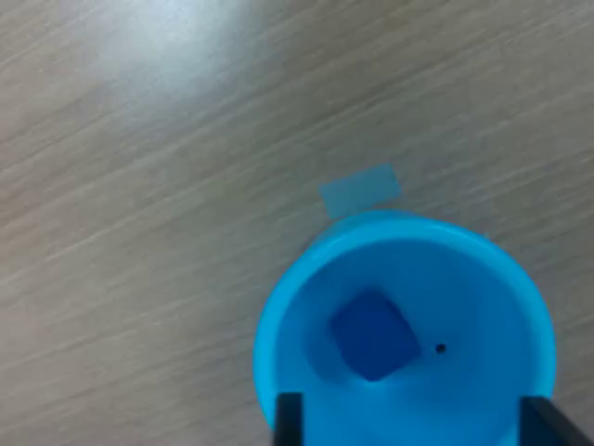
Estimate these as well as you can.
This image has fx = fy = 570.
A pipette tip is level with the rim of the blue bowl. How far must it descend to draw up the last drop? Around 0.070 meters.
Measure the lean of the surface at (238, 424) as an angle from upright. Around 90 degrees.
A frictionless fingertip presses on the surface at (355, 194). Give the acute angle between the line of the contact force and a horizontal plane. Around 85 degrees.
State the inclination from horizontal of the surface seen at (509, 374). Around 85 degrees.
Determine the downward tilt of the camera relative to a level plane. Around 78 degrees.
